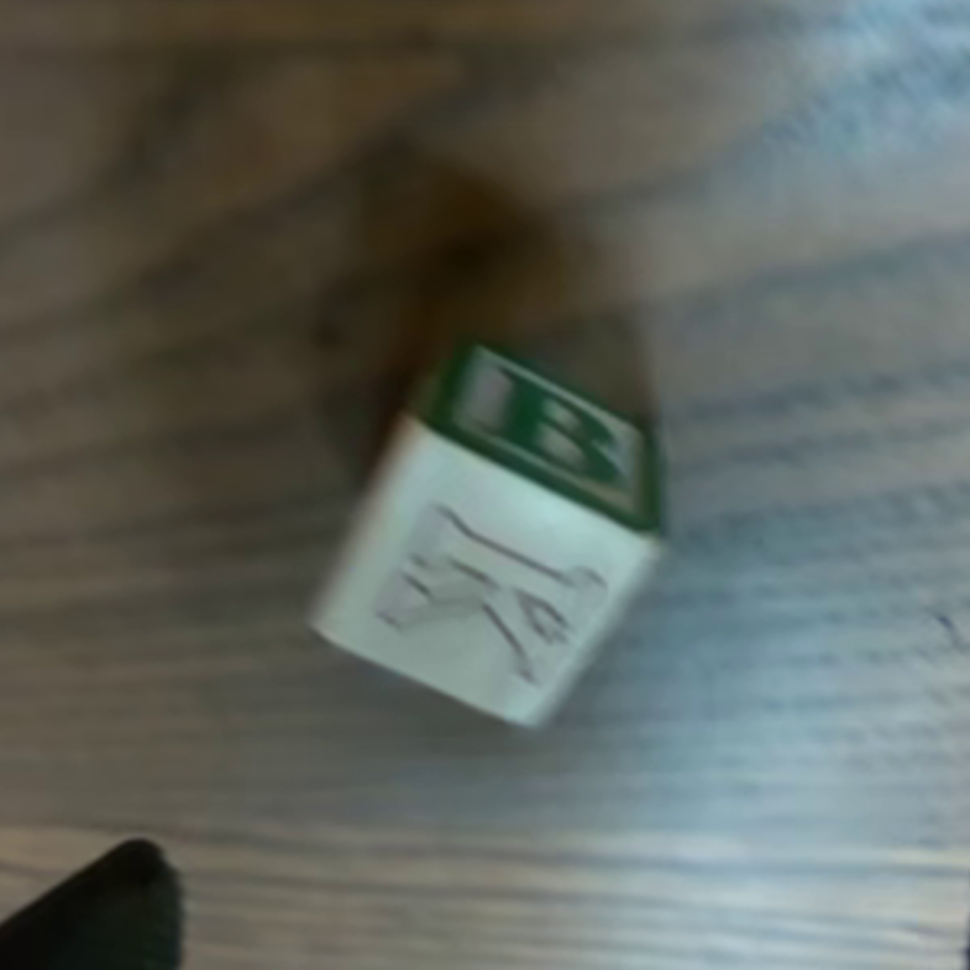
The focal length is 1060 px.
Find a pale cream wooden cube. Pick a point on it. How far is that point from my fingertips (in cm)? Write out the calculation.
Where the fingertips would meet: at (549, 901), depth ≈ 9.5 cm
Pale cream wooden cube: at (502, 548), depth ≈ 11.2 cm
Ahead = object depth − fingertip depth = 11.2 − 9.5 = 1.7 cm
Right of the fingertips ≈ -0.5 cm
Down from the fingertips ≈ -3.2 cm
Total distance = √(ahead² + right² + down²) = √(1.7² + (-0.5)² + (-3.2)²) = 3.7 cm
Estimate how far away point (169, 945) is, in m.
0.095
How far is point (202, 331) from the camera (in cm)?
13.4
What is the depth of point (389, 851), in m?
0.179
